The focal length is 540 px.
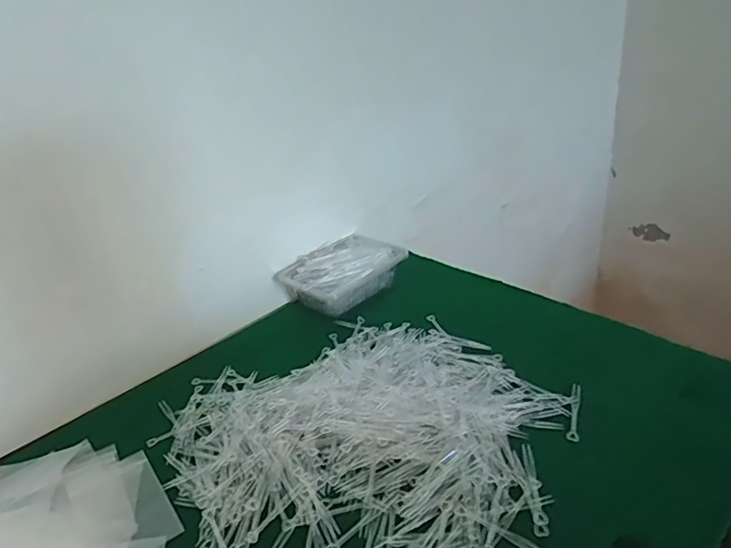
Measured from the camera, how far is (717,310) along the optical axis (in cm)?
137.9

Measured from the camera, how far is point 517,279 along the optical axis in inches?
55.54

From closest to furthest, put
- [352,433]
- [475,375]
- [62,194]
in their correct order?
[352,433] < [475,375] < [62,194]

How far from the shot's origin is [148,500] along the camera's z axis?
21.08 inches

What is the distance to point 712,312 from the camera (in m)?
1.390

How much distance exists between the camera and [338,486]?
0.528m

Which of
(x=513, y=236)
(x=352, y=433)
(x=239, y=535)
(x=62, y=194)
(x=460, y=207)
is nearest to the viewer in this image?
(x=239, y=535)

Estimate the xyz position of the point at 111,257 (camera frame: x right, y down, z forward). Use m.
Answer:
(-0.415, -0.027, 0.859)

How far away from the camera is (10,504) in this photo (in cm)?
52.1

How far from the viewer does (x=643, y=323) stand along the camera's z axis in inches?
65.86

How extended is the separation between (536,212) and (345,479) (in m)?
0.913

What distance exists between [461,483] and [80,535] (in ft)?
1.189

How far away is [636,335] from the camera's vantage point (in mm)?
658

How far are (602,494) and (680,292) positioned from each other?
1100 millimetres

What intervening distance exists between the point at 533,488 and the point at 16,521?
0.491 metres

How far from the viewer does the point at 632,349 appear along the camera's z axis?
636mm

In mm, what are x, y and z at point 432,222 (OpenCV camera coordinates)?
(145, -112, 1165)

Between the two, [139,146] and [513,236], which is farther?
[513,236]

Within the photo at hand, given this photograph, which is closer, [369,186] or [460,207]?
[369,186]

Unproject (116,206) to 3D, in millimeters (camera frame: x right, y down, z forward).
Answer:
(-411, -111, 869)

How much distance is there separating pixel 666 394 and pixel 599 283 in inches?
44.79

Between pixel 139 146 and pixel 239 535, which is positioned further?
pixel 139 146

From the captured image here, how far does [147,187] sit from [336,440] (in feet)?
1.827
